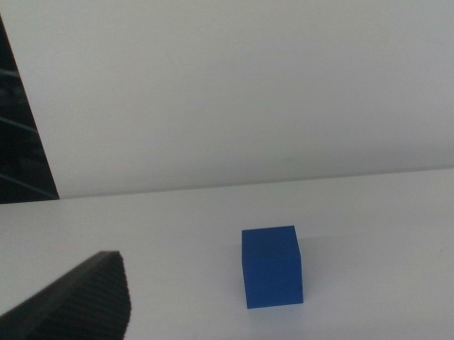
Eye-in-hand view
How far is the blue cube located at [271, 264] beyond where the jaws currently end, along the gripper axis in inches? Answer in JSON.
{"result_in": 8}
